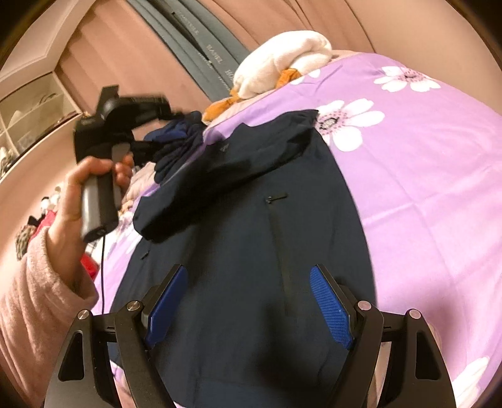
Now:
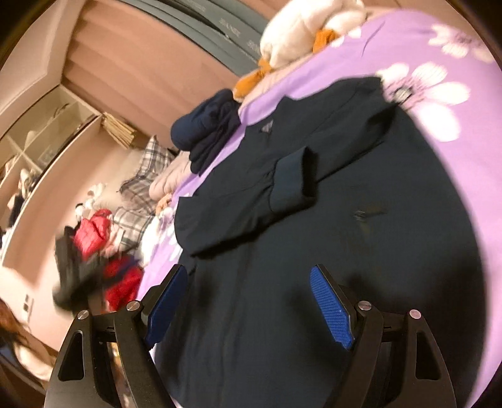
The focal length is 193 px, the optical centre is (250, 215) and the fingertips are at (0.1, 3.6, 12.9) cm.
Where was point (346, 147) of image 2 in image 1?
[271, 159]
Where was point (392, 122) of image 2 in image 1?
[309, 141]
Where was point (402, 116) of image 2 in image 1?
[315, 137]
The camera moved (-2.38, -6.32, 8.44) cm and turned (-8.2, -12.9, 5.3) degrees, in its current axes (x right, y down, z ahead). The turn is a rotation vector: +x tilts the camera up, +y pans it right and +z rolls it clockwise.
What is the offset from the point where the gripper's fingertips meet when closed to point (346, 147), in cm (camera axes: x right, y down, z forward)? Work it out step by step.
Match in image 1: (271, 159)
Lens distortion: too large to triangulate
Depth by eye: about 20.4 cm
Right of the camera: about 11.8 cm
Down from the camera: about -8.3 cm
Offset = (right, down, depth) - fingertips = (11.8, -8.3, 20.4) - (0.1, 3.6, 12.9) = (11.7, -11.9, 7.5) cm
Between the fingers? no
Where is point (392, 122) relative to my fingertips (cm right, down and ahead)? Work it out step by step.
Match in image 1: (309, 141)
Lens distortion: too large to triangulate
Depth by eye: about 16.1 cm
Right of the camera: about 16.6 cm
Down from the camera: about -10.9 cm
Offset = (right, down, depth) - fingertips = (16.6, -10.9, 16.1) - (0.1, 3.6, 12.9) = (16.5, -14.5, 3.2) cm
Between the fingers? no
